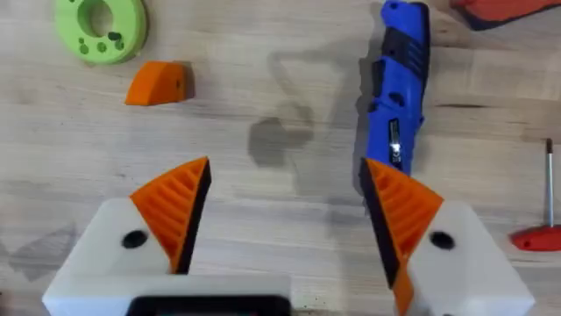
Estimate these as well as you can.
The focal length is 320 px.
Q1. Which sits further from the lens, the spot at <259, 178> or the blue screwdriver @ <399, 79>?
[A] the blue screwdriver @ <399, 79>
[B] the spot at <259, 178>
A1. B

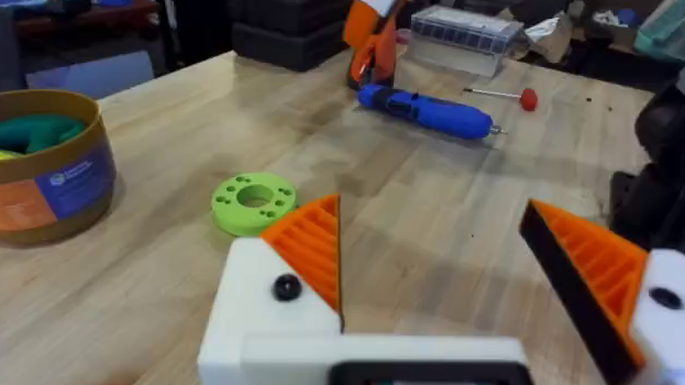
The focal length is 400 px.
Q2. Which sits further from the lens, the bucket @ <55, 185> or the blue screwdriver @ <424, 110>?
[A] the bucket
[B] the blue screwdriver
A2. B

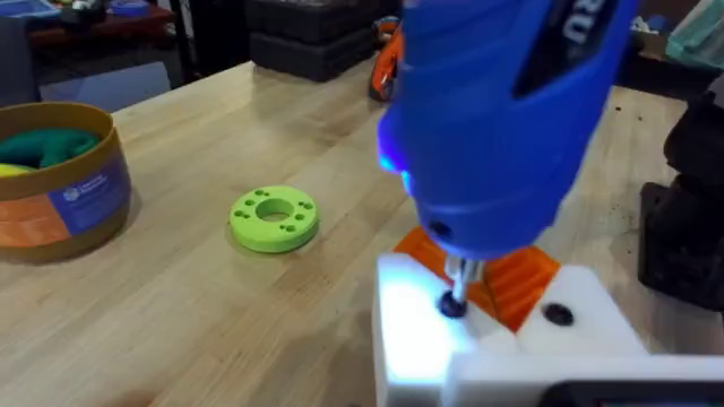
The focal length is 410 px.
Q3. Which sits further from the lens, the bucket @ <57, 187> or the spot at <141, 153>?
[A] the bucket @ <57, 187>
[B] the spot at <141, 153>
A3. B

